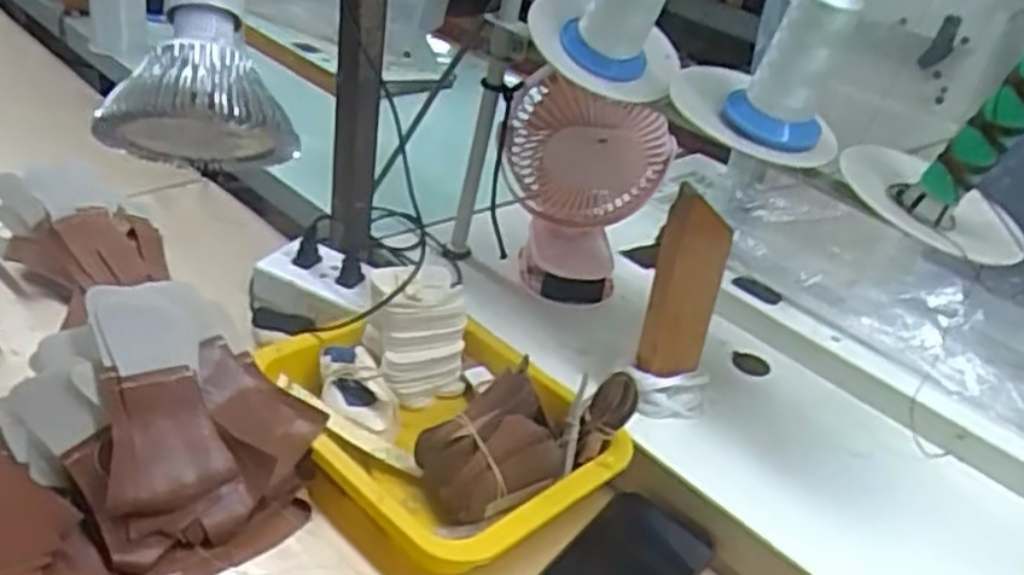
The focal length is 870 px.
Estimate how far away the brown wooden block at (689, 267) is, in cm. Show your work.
Opposite edges: (705, 199), (658, 376)
Real span ≈ 13.8 cm
Apparent span = √((705 − 658)² + (376 − 199)²) = 183 px
Distance = focal length × real span / apparent span = 870 × 13.8 / 183 = 65.6 cm
